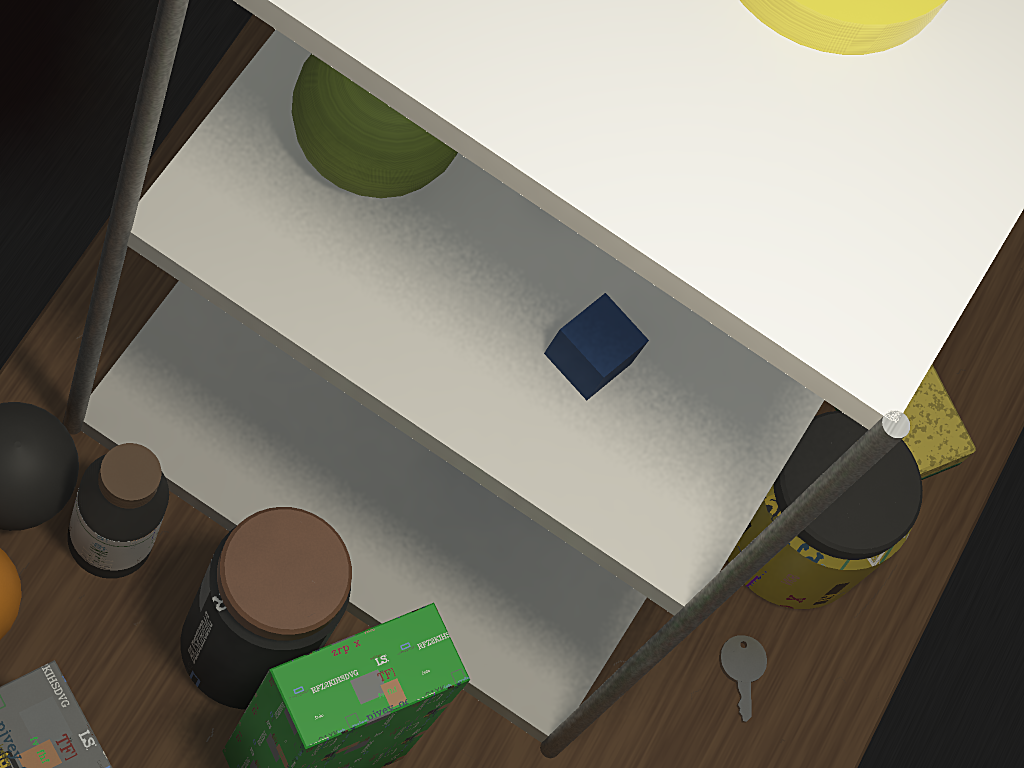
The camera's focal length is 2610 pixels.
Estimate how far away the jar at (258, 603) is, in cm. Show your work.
True size ≈ 6.6 cm
Endpoints: (204, 577), (327, 638)
Size in pixels = √((327 − 204)² + (638 − 577)²) = 137 px
Depth = focal length × true size / size in pixels = 2610 × 6.6 / 137 = 125.7 cm
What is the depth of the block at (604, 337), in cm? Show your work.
True size ≈ 3.9 cm
Endpoints: (564, 374), (627, 317)
Size in pixels = √((627 − 564)² + (374 − 317)²) = 85 px
Depth = focal length × true size / size in pixels = 2610 × 3.9 / 85 = 119.8 cm
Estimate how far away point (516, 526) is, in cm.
142.7
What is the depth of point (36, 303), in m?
2.146
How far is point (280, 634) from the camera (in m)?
1.242
